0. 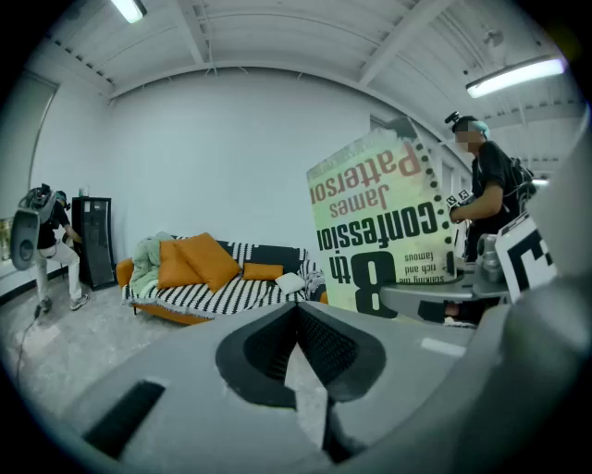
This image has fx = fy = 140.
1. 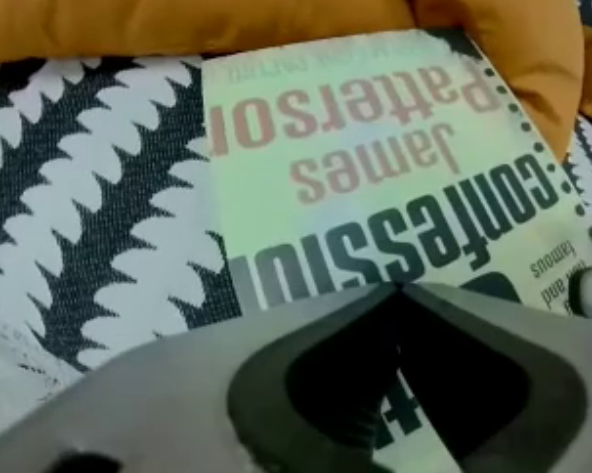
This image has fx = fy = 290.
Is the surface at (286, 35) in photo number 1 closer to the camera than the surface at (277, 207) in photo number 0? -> Yep
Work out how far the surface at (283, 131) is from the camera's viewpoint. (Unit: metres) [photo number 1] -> 0.13
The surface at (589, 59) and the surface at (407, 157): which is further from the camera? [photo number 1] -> surface at (589, 59)
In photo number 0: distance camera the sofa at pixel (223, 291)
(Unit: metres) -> 0.95
